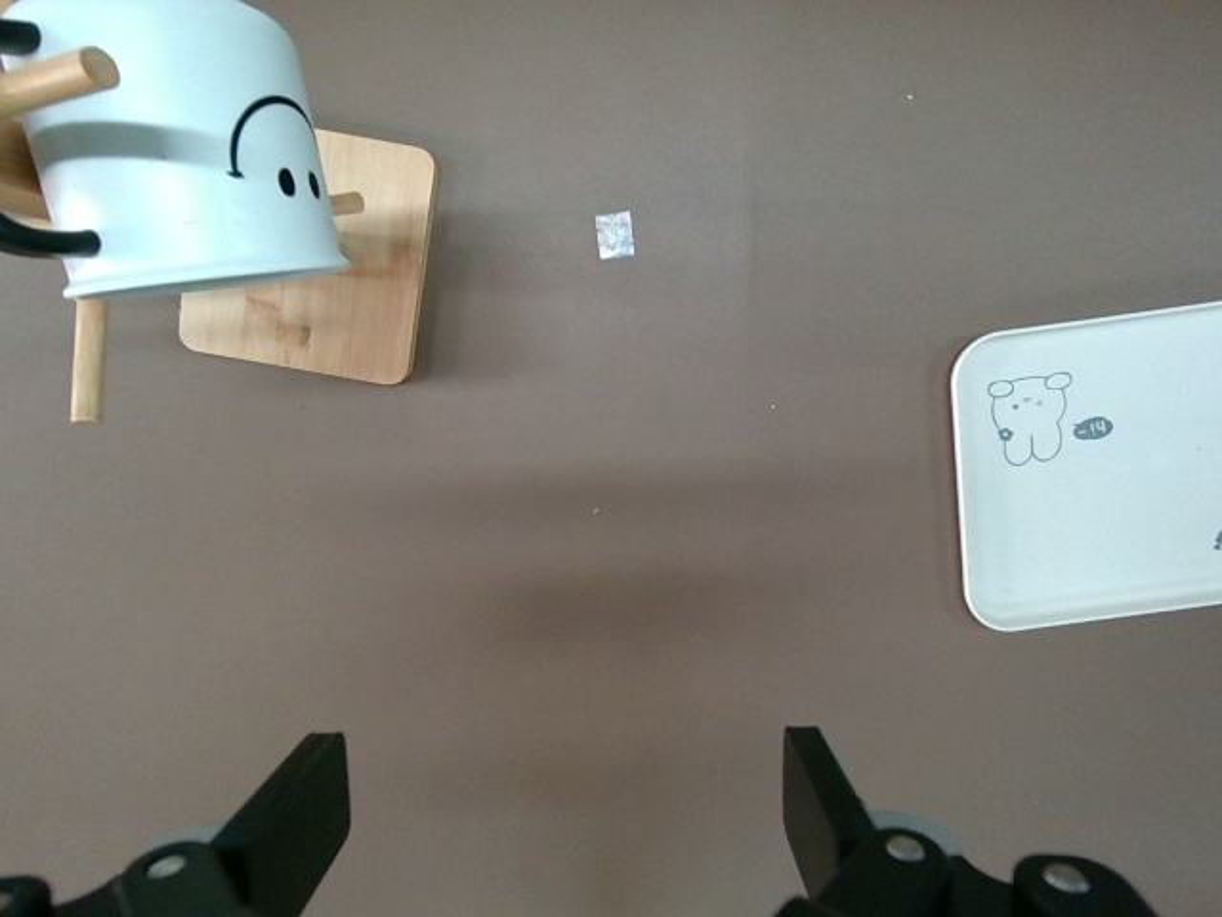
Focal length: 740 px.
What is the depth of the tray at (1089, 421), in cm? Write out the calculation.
Physical size ≈ 21.9 cm
Edges: (1084, 322), (1103, 617)
Size in pixels = √((1103 − 1084)² + (617 − 322)²) = 296 px
Depth = focal length × physical size / size in pixels = 740 × 21.9 / 296 = 54.7 cm
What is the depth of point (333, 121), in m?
0.496
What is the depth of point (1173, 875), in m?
0.587
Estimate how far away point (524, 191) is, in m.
0.504
